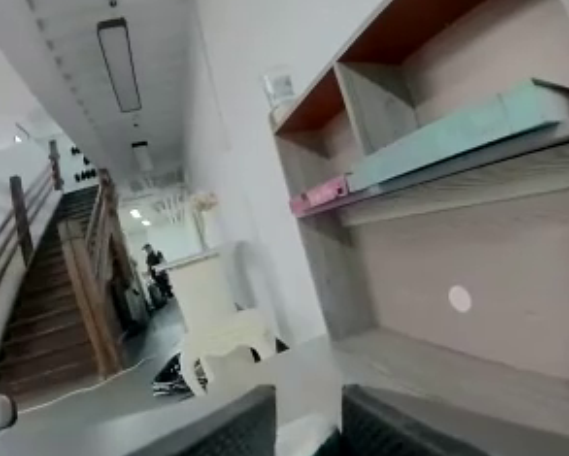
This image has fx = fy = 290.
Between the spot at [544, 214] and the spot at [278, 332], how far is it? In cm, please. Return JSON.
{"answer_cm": 167.6}
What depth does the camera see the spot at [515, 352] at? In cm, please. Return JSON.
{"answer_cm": 36.2}
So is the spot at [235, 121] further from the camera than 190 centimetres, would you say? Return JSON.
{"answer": false}
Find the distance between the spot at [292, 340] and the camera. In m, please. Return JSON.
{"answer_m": 1.544}
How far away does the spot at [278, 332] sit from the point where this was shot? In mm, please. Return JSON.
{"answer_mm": 1780}
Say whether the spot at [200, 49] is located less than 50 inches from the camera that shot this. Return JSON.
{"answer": false}
